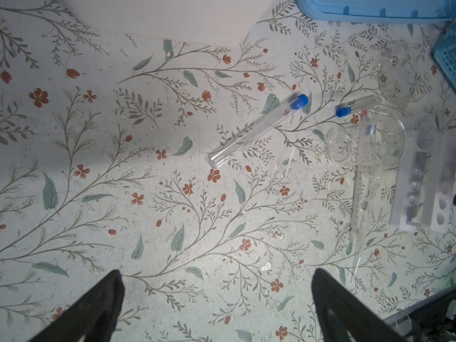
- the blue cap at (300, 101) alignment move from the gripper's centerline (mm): right by 117 and up by 50
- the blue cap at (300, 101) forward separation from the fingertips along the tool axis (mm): 209
